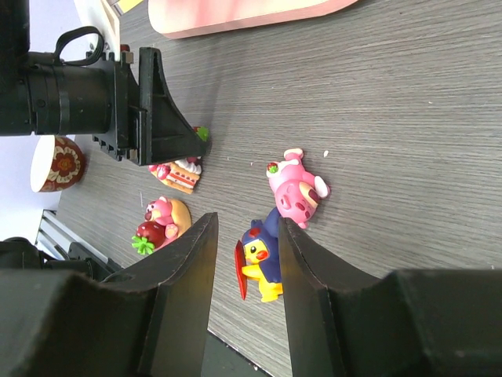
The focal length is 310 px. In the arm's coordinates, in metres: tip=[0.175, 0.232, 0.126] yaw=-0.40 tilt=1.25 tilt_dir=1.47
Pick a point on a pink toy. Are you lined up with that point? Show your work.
Pink toy: pixel (299, 190)
Going straight down, the gripper lands at: (347, 240)
Error right in the picture ~ -0.021 m
Error up in the picture ~ 0.036 m
Picture right, in the arm's axes = (cos(yaw), sin(yaw)) = (cos(-0.40), sin(-0.40)) = (0.921, -0.389)
Picture up, in the arm's axes = (-sin(yaw), cos(yaw)) = (0.389, 0.921)
Move = error right * picture right + error up * picture up = -0.021 * (0.921, -0.389) + 0.036 * (0.389, 0.921) = (-0.005, 0.041) m
Goal = tip + move = (0.175, 0.232) + (-0.005, 0.041) = (0.170, 0.273) m
Distance to move = sqrt((-0.005)**2 + 0.041**2) = 0.041 m
Lined up (within 0.02 m)? 0.041 >= 0.02, so no
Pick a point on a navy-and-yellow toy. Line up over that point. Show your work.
Navy-and-yellow toy: pixel (256, 247)
Going straight down, the gripper lands at: (347, 240)
Error right in the picture ~ -0.059 m
Error up in the picture ~ -0.004 m
Picture right, in the arm's axes = (cos(yaw), sin(yaw)) = (cos(-0.40), sin(-0.40)) = (0.921, -0.389)
Picture up, in the arm's axes = (-sin(yaw), cos(yaw)) = (0.389, 0.921)
Move = error right * picture right + error up * picture up = -0.059 * (0.921, -0.389) + (-0.004) * (0.389, 0.921) = (-0.056, 0.019) m
Goal = tip + move = (0.175, 0.232) + (-0.056, 0.019) = (0.119, 0.251) m
Distance to move = sqrt((-0.056)**2 + 0.019**2) = 0.059 m
Lined up to begin with (within 0.02 m)? 0.059 >= 0.02, so no
